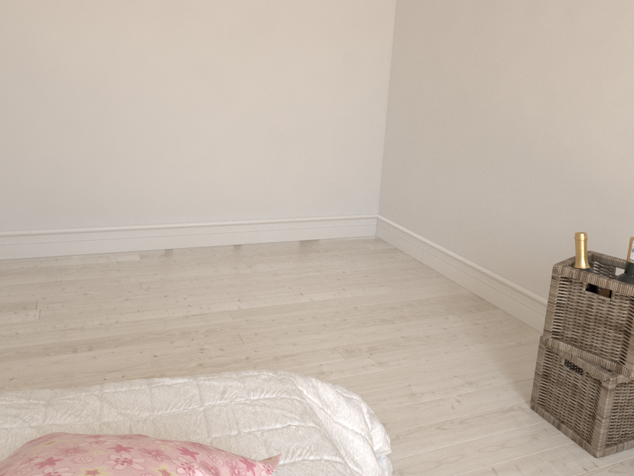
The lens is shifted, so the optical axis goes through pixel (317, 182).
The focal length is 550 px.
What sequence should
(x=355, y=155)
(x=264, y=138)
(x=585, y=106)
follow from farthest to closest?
(x=355, y=155)
(x=264, y=138)
(x=585, y=106)

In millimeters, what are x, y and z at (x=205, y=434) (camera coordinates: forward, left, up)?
(859, 175, -396)

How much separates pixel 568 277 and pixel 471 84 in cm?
145

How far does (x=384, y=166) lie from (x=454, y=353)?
173cm

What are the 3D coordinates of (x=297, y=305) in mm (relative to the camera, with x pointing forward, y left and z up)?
(2600, 93, -584)

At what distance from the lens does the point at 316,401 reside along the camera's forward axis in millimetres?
1091

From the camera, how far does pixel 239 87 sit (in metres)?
3.29

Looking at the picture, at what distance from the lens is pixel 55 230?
303cm

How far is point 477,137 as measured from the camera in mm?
2867

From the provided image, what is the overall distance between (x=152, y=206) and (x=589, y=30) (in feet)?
7.96

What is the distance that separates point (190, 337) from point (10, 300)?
2.96 ft

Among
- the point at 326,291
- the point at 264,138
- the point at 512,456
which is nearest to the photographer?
the point at 512,456

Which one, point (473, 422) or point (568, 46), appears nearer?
point (473, 422)

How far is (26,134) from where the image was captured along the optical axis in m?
2.89

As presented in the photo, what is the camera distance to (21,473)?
0.55m

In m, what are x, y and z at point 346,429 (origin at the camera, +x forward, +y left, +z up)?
(1.10, -0.06, -0.50)

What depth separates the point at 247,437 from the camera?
2.82 feet

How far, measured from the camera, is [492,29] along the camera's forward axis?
2.75 m

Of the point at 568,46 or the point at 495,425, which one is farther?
the point at 568,46

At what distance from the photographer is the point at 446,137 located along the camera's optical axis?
10.2 feet

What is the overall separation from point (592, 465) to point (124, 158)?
261 centimetres

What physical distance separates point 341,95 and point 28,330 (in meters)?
2.22

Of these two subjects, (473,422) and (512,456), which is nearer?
(512,456)
